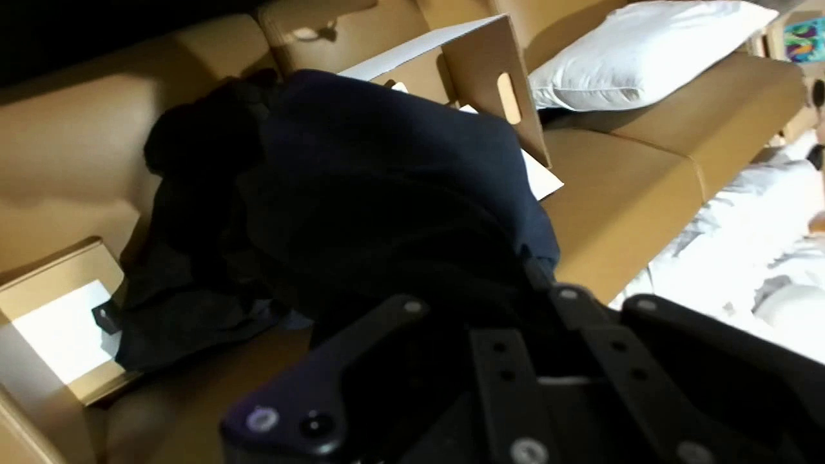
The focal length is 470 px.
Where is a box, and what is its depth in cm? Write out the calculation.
Position in the image: (58, 350)
Endpoints: (53, 260), (69, 391)
Size in pixels = sqrt((69 - 53)^2 + (391 - 260)^2) = 132 px
Actual size ≈ 20.7 cm
Depth = focal length * actual size / size in pixels = 470 * 20.7 / 132 = 73.7 cm
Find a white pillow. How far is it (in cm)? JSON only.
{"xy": [660, 40], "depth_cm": 112.0}
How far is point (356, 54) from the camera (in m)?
1.000
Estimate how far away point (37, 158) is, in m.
0.727
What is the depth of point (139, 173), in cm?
79.2
